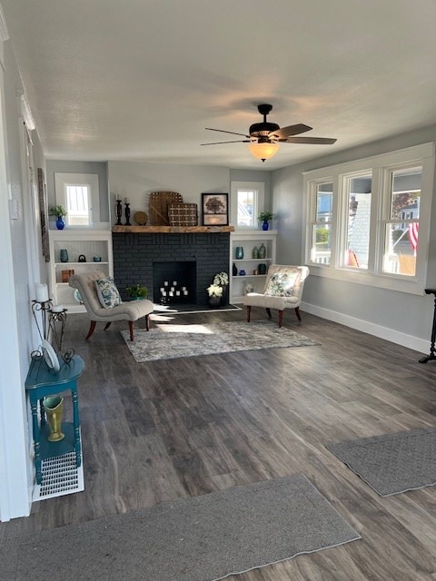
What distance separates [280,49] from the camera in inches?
99.6

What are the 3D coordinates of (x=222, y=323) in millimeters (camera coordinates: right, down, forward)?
(59, 482, 6137)

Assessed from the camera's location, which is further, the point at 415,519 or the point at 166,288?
the point at 166,288

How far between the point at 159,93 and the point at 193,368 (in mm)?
2477

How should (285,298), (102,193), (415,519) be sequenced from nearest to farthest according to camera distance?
(415,519) → (285,298) → (102,193)

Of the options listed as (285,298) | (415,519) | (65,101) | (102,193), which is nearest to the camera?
(415,519)

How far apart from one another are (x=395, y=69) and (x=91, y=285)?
157 inches

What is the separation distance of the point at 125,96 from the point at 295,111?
60.0 inches

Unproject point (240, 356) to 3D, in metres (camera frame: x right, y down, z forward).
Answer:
(0.24, 0.71, 4.56)

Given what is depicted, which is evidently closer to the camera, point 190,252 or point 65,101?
point 65,101

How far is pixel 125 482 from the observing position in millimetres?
2293

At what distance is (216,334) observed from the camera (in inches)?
216

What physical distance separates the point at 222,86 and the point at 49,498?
9.60ft

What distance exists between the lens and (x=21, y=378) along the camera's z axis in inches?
79.0

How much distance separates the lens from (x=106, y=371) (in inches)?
160

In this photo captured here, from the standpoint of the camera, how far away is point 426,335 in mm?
4668

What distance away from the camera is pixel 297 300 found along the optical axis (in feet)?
19.7

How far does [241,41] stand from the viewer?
2.41 meters

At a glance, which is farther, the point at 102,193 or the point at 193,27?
the point at 102,193

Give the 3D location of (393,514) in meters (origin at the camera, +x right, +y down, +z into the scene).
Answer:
(0.85, 1.08, 2.04)

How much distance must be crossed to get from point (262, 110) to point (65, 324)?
409cm

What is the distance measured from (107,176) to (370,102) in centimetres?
449

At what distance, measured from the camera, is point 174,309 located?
23.3 ft
